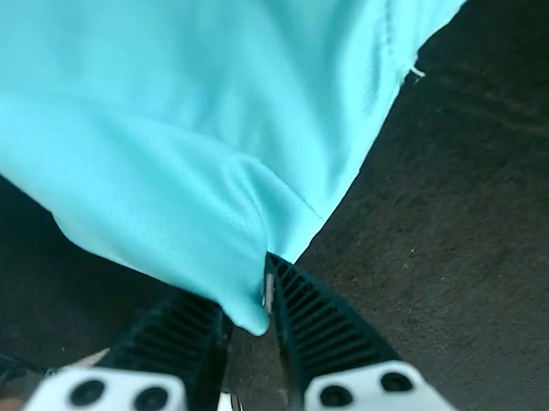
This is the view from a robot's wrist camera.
Who's farther from the camera here, the spot at pixel (425, 196) or the spot at pixel (204, 372)?
the spot at pixel (425, 196)

Need the closer of the spot at pixel (403, 318) and the spot at pixel (317, 326) to the camera.
the spot at pixel (317, 326)

Camera-to-spot at pixel (49, 241) range in centimeters?
19.8 centimetres

How far apart, point to point, are the spot at pixel (49, 241) and the spot at pixel (317, 326) in centimeters?
16.5 centimetres

Work out which of the spot at pixel (408, 57) and the spot at pixel (506, 313) is closer to the camera.
the spot at pixel (408, 57)

